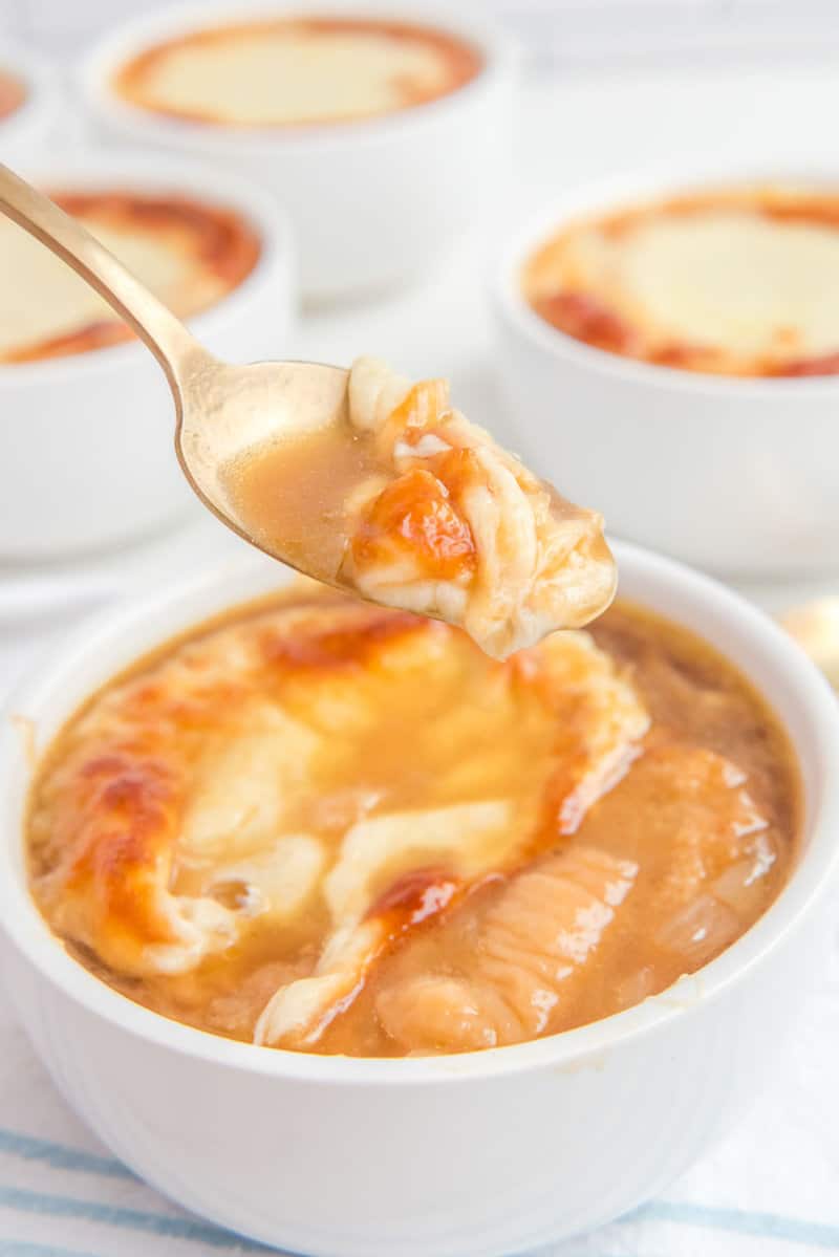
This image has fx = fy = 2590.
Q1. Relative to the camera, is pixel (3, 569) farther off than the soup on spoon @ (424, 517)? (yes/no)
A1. Yes.

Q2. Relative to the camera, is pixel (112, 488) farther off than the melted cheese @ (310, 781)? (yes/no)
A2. Yes.

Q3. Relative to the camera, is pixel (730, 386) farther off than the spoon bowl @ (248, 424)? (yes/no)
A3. Yes.

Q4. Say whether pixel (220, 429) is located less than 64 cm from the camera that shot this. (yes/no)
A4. Yes.

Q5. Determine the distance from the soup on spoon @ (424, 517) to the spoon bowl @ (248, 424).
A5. About 1.4 in.

